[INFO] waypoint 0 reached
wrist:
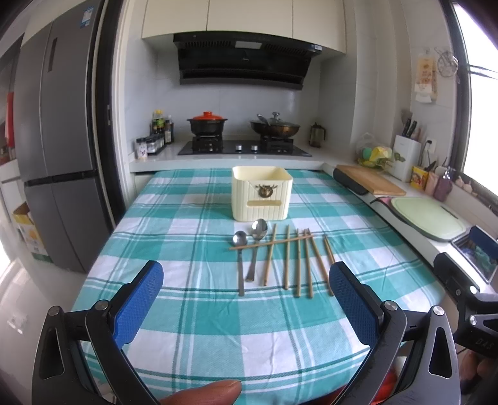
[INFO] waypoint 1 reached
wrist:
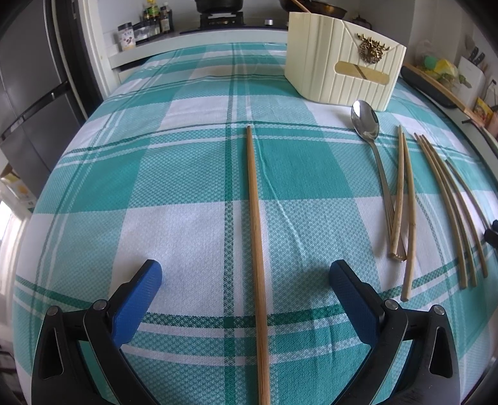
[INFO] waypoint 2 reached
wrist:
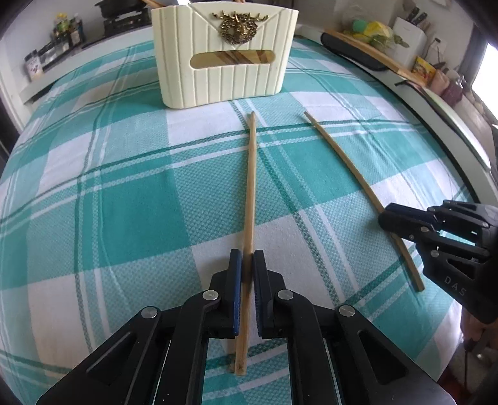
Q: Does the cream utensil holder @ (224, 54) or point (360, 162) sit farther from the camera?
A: Point (360, 162)
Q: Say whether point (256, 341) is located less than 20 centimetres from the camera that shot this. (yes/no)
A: Yes
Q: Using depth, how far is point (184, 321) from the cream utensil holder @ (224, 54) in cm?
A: 22.4 centimetres
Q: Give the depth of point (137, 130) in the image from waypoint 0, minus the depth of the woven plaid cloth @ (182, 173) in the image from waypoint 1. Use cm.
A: 79.4 centimetres
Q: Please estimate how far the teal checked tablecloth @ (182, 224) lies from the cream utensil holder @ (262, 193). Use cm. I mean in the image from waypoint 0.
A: 23.7 centimetres
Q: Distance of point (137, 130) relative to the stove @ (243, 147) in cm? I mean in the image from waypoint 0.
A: 64.5 centimetres
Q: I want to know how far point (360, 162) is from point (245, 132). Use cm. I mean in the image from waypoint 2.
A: 12.9 centimetres
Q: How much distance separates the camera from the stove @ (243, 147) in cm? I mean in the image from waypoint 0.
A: 117.1 centimetres
